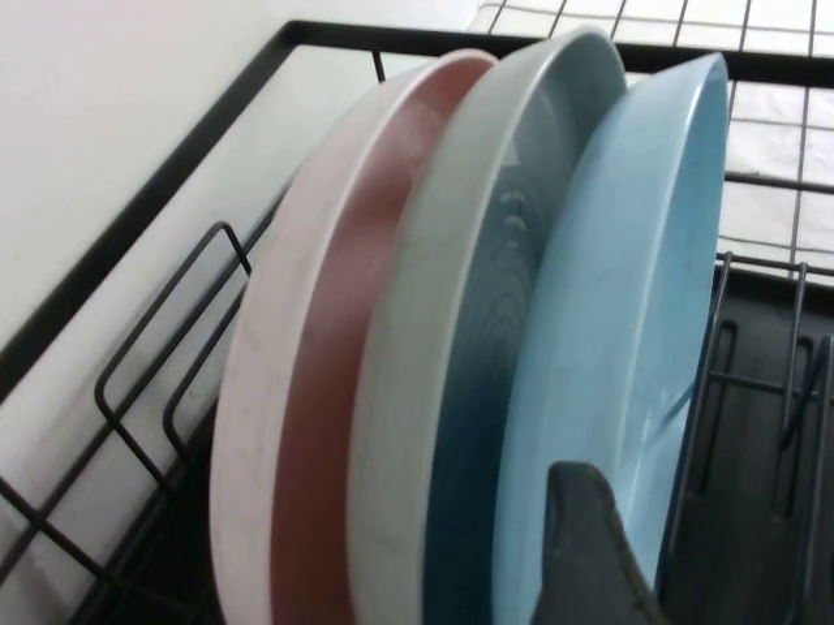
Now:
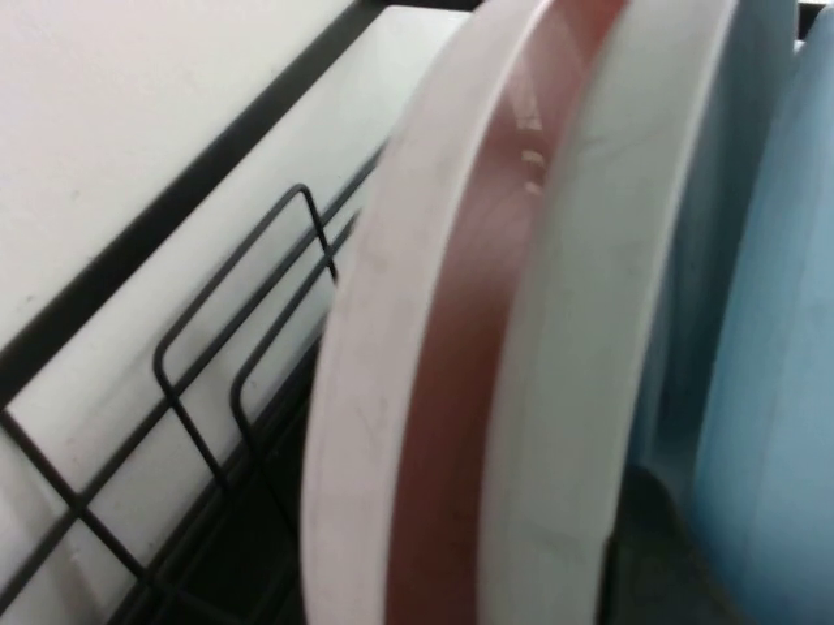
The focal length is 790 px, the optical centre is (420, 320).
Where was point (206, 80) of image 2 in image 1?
[127, 140]
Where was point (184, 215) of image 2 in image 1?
[115, 261]
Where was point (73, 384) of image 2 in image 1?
[25, 417]
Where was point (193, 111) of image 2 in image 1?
[117, 169]
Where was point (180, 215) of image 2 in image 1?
[111, 261]
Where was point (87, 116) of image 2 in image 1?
[21, 189]
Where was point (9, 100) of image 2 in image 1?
out of view
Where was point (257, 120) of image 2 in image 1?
[177, 168]
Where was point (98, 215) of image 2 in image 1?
[36, 272]
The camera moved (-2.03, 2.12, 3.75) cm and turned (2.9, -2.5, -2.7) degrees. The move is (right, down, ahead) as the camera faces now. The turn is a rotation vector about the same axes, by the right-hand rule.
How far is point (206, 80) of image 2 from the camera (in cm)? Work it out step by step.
Match in image 1: (127, 140)
Lens distortion: small
Corrected for the turn = (127, 140) rotated by (-2.9, 2.5, 2.7) degrees = (176, 172)
Shift in y = 172 − 80 = 92 px
Pixels from centre = 172 − 320 = -148 px
Depth = (focal length × move down − pixels from centre × move ahead) ÷ shift = (790 × 2.12 − (-148) × 3.75) ÷ 92 = (1674.8 − (-555)) ÷ 92 = 2229.8 ÷ 92 = 24.2 cm
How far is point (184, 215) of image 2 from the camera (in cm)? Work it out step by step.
Match in image 1: (115, 261)
Lens distortion: small
Corrected for the turn = (115, 261) rotated by (-2.9, 2.5, 2.7) degrees = (157, 288)
Shift in y = 288 − 215 = 73 px
Pixels from centre = 288 − 320 = -32 px
Depth = (focal length × move down − pixels from centre × move ahead) ÷ shift = (790 × 2.12 − (-32) × 3.75) ÷ 73 = (1674.8 − (-120)) ÷ 73 = 1794.8 ÷ 73 = 24.6 cm
